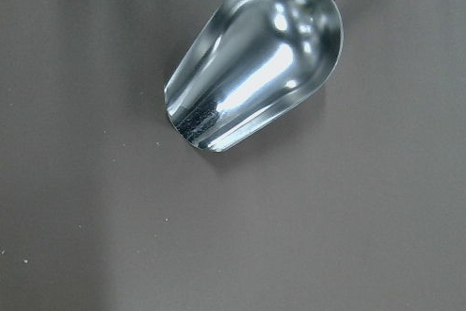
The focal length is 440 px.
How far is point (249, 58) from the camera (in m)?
0.342
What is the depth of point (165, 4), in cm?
36.1
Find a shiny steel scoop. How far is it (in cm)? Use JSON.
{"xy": [266, 51], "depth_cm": 34.4}
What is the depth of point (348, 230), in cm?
37.1
